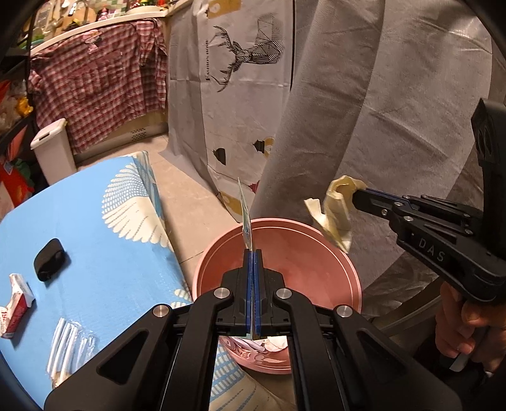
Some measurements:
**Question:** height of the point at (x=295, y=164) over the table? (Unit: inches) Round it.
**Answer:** 1

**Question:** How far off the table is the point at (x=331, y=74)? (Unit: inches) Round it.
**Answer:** 8

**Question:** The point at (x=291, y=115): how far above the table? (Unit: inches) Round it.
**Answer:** 5

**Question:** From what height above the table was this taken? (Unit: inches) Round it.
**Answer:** 8

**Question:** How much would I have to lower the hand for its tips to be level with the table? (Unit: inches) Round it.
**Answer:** 4

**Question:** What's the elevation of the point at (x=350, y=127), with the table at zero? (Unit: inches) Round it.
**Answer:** 5

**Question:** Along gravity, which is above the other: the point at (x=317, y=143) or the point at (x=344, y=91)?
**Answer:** point at (x=344, y=91)

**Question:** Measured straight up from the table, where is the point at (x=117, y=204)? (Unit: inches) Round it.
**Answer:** 0

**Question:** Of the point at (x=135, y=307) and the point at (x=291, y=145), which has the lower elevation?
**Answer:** point at (x=135, y=307)

